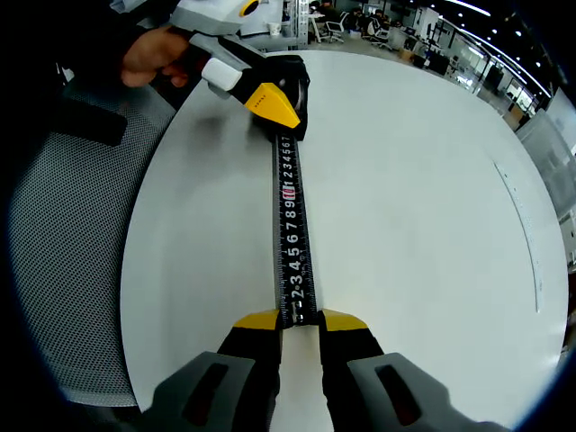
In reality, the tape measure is 2.5 centimetres wide.
